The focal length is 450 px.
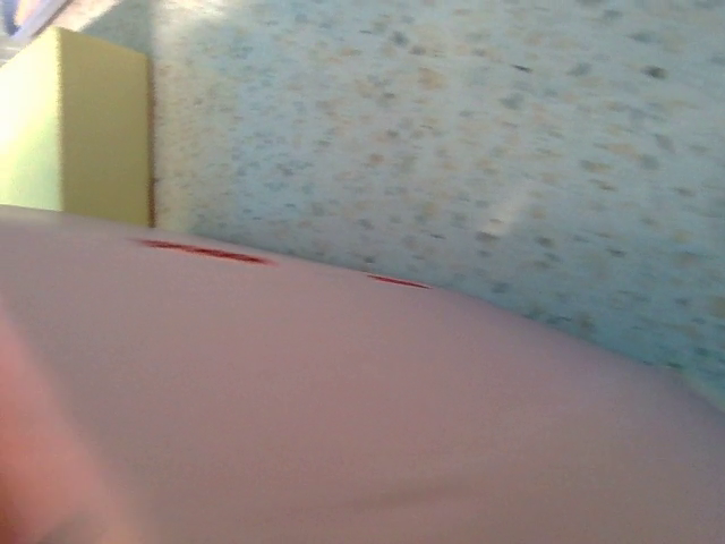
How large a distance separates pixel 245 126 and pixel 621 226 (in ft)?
0.45

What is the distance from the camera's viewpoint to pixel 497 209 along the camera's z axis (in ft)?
0.35

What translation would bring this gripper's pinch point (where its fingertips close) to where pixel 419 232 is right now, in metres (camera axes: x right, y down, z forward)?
(0.014, -0.047, 0.028)

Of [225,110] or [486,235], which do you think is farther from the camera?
[225,110]

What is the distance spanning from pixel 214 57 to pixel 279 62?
0.146ft

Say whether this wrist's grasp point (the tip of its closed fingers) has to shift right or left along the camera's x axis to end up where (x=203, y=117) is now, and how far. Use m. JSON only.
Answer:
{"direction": "left", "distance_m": 0.071}

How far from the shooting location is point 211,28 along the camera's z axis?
0.18 m

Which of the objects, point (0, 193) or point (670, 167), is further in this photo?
point (0, 193)

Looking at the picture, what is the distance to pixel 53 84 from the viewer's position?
7.66 inches

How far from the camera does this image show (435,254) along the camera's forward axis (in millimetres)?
118

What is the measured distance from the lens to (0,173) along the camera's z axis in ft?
0.91

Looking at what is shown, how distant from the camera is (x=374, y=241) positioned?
0.435 ft

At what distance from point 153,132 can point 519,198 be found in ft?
0.65

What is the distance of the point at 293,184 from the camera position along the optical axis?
6.10 inches

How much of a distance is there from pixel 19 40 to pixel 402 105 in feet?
1.31

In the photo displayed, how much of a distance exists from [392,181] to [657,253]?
2.66 inches

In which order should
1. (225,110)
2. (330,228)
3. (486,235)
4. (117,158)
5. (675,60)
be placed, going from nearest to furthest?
(675,60) → (486,235) → (330,228) → (225,110) → (117,158)

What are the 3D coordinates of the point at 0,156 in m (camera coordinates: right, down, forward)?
(-0.226, -0.074, 0.273)

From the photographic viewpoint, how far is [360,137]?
13.3cm

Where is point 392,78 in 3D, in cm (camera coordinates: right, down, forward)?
(0.8, -5.5, 12.3)

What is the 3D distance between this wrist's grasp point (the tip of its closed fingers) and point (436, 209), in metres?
0.06

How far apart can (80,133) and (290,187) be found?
0.386 ft

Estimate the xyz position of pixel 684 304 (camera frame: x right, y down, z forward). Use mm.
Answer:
(60, 5, 83)

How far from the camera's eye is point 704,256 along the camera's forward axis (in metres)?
0.08

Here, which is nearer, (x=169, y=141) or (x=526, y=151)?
(x=526, y=151)

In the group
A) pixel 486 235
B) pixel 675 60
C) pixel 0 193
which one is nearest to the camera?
pixel 675 60
